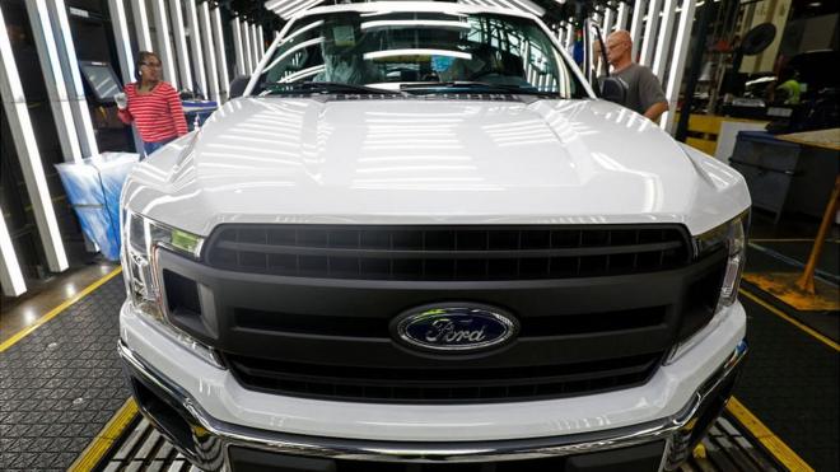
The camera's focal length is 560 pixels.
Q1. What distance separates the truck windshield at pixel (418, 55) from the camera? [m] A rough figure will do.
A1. 2.73

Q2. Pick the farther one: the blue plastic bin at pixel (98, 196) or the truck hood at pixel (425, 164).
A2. blue plastic bin

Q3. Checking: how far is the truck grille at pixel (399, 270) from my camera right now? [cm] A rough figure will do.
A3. 142

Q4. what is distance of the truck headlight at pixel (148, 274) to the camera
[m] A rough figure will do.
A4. 1.60

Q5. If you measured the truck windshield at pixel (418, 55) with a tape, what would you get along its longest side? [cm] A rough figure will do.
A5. 148

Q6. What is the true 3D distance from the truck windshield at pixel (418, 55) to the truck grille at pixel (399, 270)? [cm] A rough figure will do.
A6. 163

